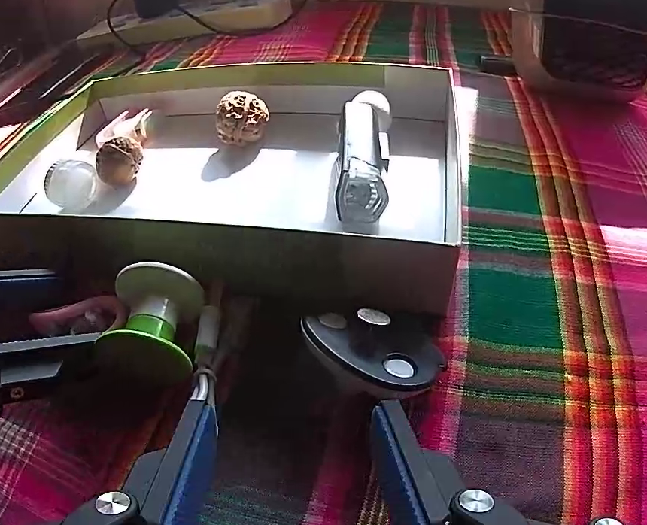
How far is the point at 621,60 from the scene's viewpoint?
0.258 meters

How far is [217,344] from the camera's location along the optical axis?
0.536 feet

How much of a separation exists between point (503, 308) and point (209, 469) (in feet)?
0.394

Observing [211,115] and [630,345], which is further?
[211,115]

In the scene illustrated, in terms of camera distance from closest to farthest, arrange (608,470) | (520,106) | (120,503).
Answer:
(120,503) < (608,470) < (520,106)

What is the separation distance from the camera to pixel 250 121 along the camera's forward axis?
0.790 ft

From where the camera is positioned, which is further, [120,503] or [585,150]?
[585,150]

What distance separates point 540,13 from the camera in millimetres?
254

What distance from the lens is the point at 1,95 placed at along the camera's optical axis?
45.7cm

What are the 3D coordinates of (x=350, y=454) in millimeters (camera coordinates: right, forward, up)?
(9, 132, -58)

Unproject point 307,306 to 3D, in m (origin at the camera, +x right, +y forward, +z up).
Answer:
(-0.006, 0.173, -0.016)

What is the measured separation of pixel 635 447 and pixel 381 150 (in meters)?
0.160

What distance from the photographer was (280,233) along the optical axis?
0.151 metres

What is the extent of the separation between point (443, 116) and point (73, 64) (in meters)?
0.396

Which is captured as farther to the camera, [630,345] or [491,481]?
[630,345]

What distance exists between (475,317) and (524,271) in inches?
1.39

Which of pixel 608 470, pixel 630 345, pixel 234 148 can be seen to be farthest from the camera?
pixel 234 148

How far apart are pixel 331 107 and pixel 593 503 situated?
0.243 meters

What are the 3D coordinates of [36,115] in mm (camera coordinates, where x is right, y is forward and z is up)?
(-260, 352, 142)

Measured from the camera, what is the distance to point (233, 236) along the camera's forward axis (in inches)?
6.15

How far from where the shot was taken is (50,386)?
124mm

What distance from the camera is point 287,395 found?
0.485ft

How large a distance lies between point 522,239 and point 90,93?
28.8 cm
